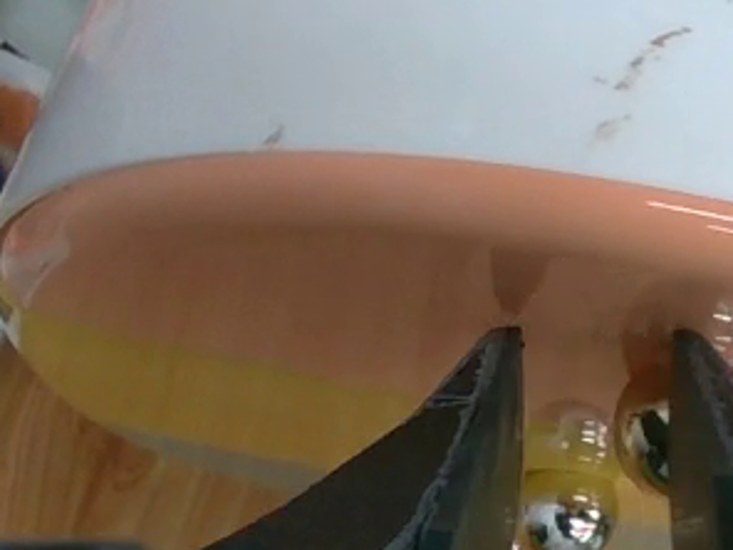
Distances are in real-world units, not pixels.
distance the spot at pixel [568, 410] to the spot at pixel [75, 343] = 0.084 m.
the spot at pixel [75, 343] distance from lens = 0.196 m.
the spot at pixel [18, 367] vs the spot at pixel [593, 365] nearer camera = The spot at pixel [593, 365].
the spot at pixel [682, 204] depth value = 0.120 m.
